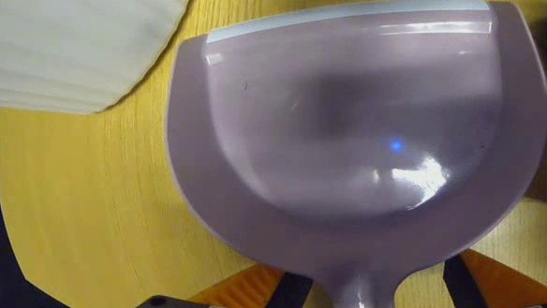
* **farther item, pixel (448, 109) vs pixel (264, 130):** pixel (264, 130)
* **pixel (410, 40) observed depth:** 119 millimeters
* **farther item, pixel (432, 73) vs pixel (266, 59):** pixel (266, 59)
* **distance camera to pixel (341, 124):** 136 millimeters
* **pixel (318, 106) distance to camera:** 140 millimeters
* **pixel (410, 40) to pixel (264, 130) dist:** 86 millimeters
